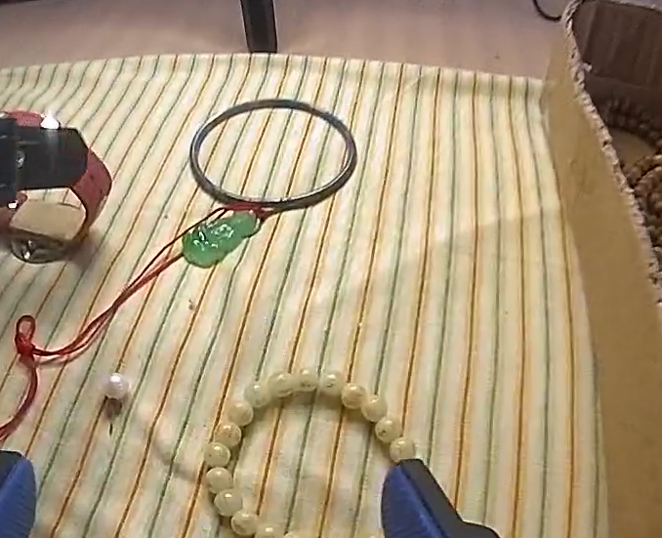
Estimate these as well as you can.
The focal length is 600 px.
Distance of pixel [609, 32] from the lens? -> Approx. 24 centimeters
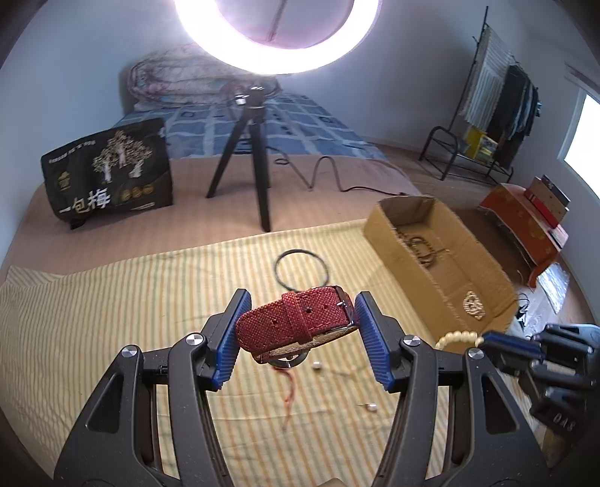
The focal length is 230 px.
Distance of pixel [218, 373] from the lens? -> Approx. 6 centimeters
